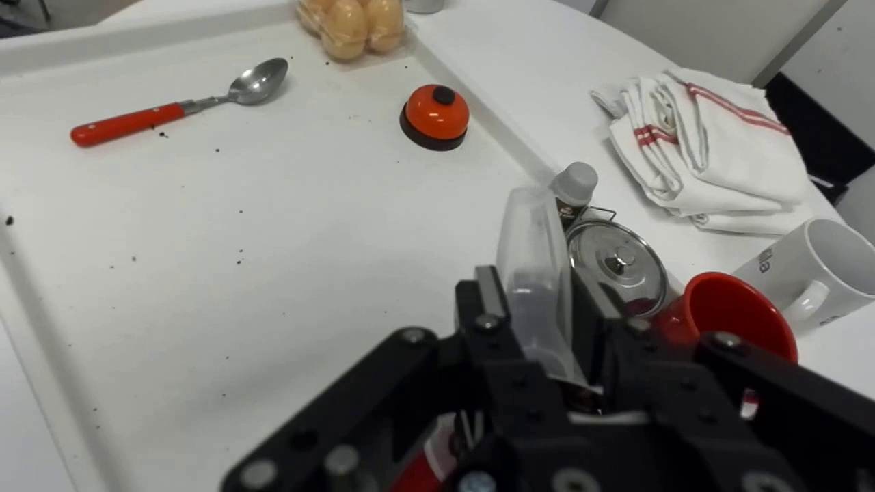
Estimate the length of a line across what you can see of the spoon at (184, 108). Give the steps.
Real span ≈ 18.0 cm
Opposite edges: (79, 145), (286, 73)
Span in pixels = √((286 - 79)² + (145 - 73)²) = 219 px
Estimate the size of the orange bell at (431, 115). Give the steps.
Real span ≈ 6.5 cm
Opposite edges: (405, 104), (466, 130)
Span in pixels = √((466 - 405)² + (130 - 104)²) = 66 px
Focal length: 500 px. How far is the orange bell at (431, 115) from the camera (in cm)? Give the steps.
Depth = focal length × real span / span in pixels = 500 × 6.5 / 66 = 49.2 cm
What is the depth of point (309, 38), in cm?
54.9
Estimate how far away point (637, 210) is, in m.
0.541
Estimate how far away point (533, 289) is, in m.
0.166
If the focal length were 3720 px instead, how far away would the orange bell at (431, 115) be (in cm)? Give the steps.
Depth = focal length × real span / span in pixels = 3720 × 6.5 / 66 = 366.4 cm
